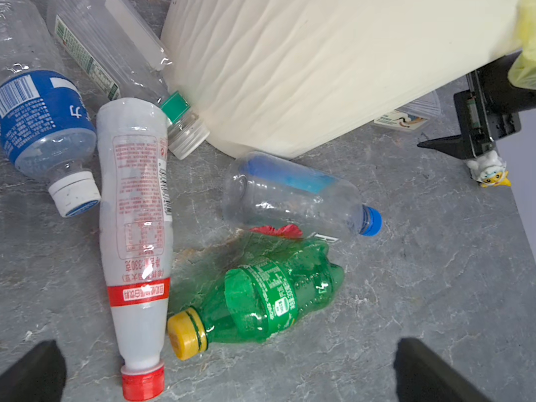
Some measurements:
Of the yellow cap @ <184, 325> and the red-capped white bottle @ <132, 121>, the one the claw is nearest to is the yellow cap.
The left-right offset of the blue-labelled bottle @ <39, 119> with respect to the end effector is 12.0 centimetres to the left.
Lining my fingers up with the blue cap @ <372, 216> takes a sideways move of 16.6 centimetres to the right.
Per the wrist feed, pointing the jaws at the blue-labelled bottle @ <39, 119> needs a move up.
Measured against the claw, the green-labelled bottle @ <286, 284> lies right.
The along-axis distance from the fingertips to the blue cap @ <372, 216> works out to 24.1 centimetres.
